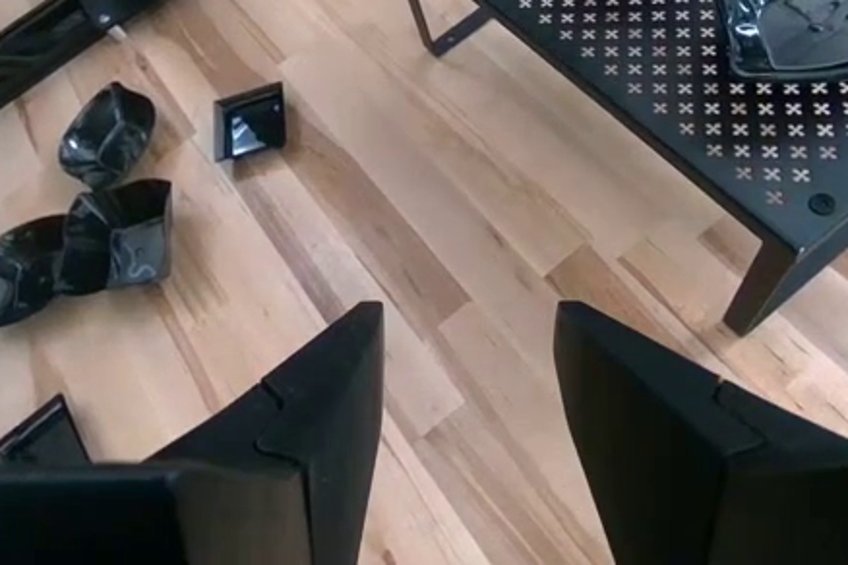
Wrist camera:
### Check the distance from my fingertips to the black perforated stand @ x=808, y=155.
About 9.0 inches.

